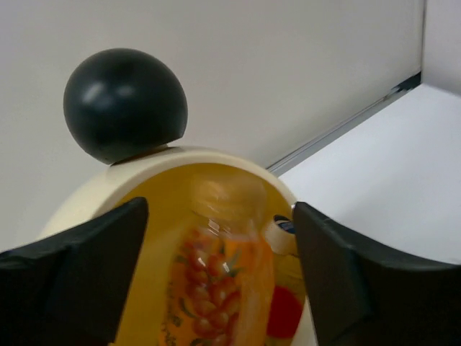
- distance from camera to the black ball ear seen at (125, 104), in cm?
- 15.7 cm from the camera.
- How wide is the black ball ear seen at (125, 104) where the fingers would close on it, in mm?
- The black ball ear seen at (125, 104): about 72 mm.
